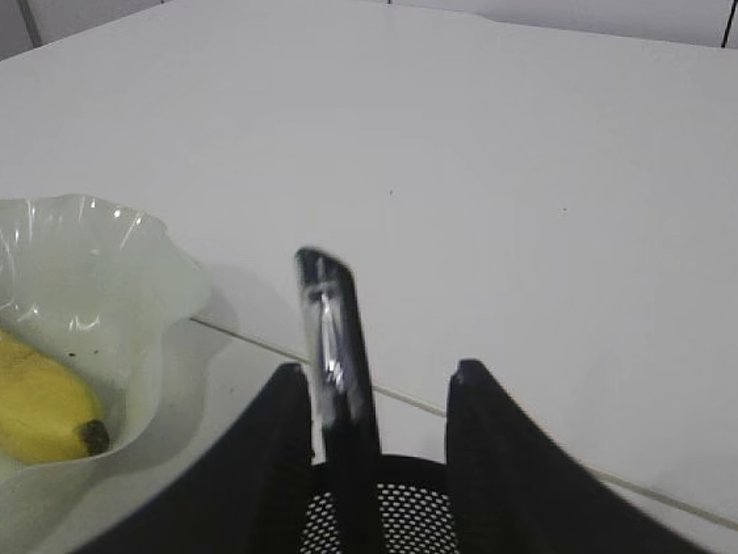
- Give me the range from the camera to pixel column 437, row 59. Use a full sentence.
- Along the camera's viewing axis, pixel column 437, row 59 is 67.2 cm out.
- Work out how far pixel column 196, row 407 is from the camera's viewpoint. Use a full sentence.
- The range from the camera to pixel column 196, row 407 is 30.5 cm.
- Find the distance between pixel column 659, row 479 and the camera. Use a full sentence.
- Pixel column 659, row 479 sits 26.3 cm from the camera.
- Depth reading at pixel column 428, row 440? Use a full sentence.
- The distance between the lens and pixel column 428, row 440 is 28.3 cm.
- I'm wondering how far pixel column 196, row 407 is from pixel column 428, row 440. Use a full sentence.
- Measured in 3D, the distance from pixel column 428, row 440 to pixel column 196, row 407 is 10.9 cm.
